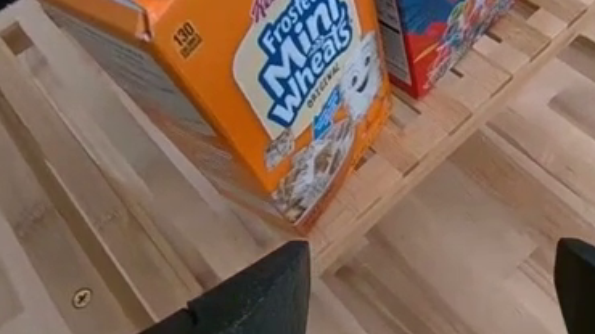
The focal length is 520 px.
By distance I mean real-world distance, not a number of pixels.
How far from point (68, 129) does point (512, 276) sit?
0.919 feet

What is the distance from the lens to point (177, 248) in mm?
228

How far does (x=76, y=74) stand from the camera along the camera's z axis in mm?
299

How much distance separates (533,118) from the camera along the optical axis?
0.391 m

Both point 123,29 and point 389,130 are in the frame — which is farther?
point 389,130

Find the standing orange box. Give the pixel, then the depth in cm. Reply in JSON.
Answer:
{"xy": [253, 60], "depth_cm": 13.8}

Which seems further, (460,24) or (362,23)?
(460,24)

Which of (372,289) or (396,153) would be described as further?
(372,289)

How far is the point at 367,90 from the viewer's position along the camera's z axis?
19.8 centimetres

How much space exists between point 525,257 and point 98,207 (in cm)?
26.4

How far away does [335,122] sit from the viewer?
0.606 ft

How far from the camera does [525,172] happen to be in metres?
0.371

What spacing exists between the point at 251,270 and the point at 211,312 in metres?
0.017

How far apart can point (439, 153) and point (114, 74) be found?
13.4cm

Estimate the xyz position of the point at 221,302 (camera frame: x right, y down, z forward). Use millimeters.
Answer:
(-10, 19, 77)

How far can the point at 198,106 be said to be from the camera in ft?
0.430

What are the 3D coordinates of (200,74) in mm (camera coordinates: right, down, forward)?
(-22, -21, 126)

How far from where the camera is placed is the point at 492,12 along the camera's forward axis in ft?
0.740
